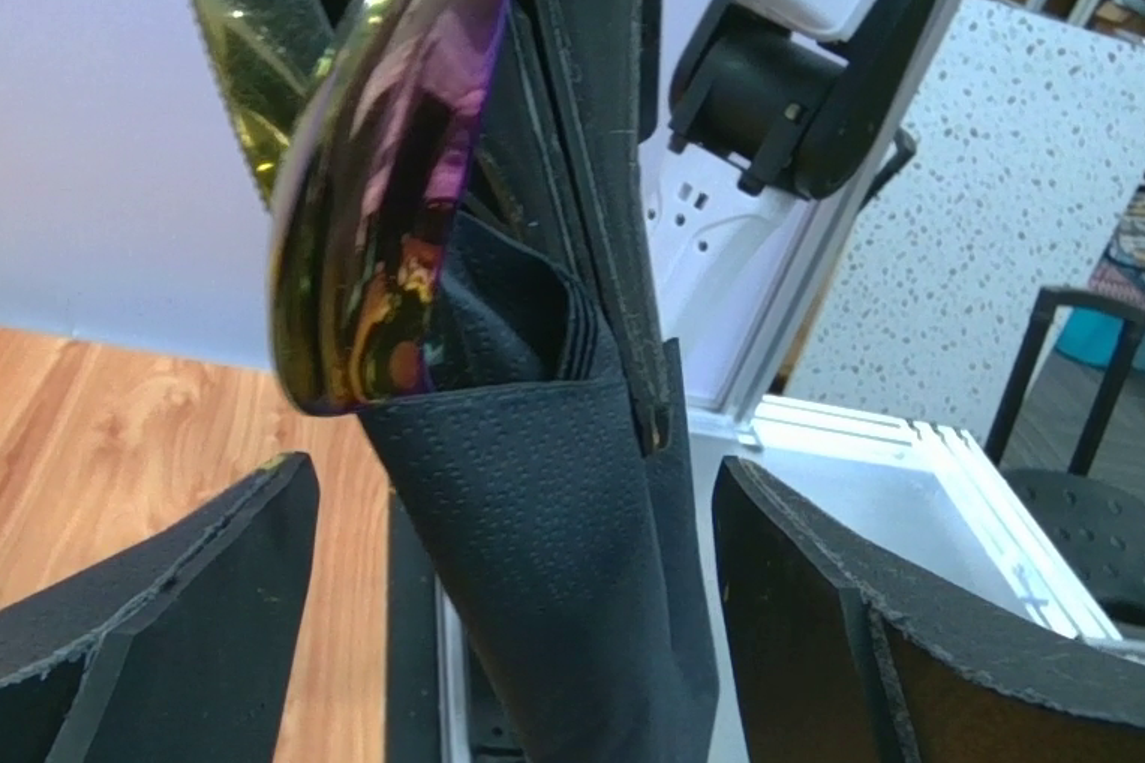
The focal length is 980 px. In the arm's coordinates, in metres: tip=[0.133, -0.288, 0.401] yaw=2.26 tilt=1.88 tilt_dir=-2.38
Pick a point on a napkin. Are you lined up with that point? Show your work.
Napkin: at (570, 555)
Spot straight below the gripper: (512, 485)
Offset right in the image ≈ 0.008 m
Offset up in the image ≈ -0.016 m
Image right, in the arm's axes = (cos(yaw), sin(yaw)) = (cos(2.26), sin(2.26)) = (-0.636, 0.772)
Image up, in the arm's axes = (-sin(yaw), cos(yaw)) = (-0.772, -0.636)
Move = offset right · image right + offset up · image up = 0.008 · (-0.636, 0.772) + (-0.016) · (-0.772, -0.636) = (0.007, 0.016) m
Goal = tip + move = (0.133, -0.288) + (0.007, 0.016) = (0.140, -0.272) m
Length of the move = √(0.007² + 0.016²) = 0.017 m
Lined up (within 0.02 m)? 0.017 < 0.02, so yes
